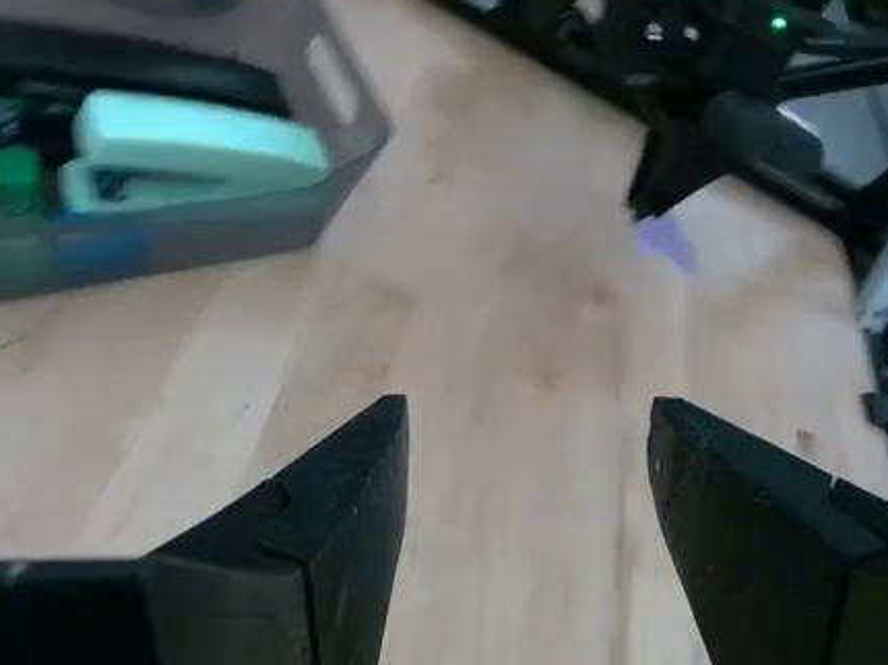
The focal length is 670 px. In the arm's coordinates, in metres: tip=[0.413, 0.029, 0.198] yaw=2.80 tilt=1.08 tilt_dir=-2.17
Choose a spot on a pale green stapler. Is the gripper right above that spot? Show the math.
Pale green stapler: pixel (199, 145)
Where the gripper would land: (266, 649)
Gap right in the picture ≈ -0.077 m
Gap up in the picture ≈ 0.185 m
Picture right, in the arm's axes = (cos(yaw), sin(yaw)) = (cos(2.80), sin(2.80)) = (-0.942, 0.335)
Picture up, in the arm's axes = (-sin(yaw), cos(yaw)) = (-0.335, -0.942)
Move = gap right × picture right + gap up × picture up = -0.077 × (-0.942, 0.335) + 0.185 × (-0.335, -0.942) = (0.011, -0.200) m
New position = tip + move = (0.413, 0.029) + (0.011, -0.200) = (0.424, -0.171) m
Distance to move = √(0.011² + (-0.200)²) = 0.200 m
Lined up (within 0.02 m)? 0.200 ≥ 0.02, so no
